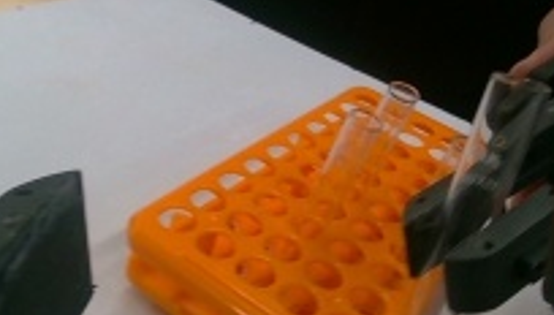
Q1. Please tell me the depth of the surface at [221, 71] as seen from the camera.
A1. Close to 0.515m.

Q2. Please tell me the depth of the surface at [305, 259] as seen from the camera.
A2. Close to 0.269m.

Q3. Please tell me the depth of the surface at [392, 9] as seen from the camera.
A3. Close to 1.194m.

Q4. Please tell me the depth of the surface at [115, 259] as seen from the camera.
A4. Close to 0.305m.

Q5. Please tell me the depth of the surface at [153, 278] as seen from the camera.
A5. Close to 0.270m.

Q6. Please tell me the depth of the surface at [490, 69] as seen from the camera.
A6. Close to 1.106m.

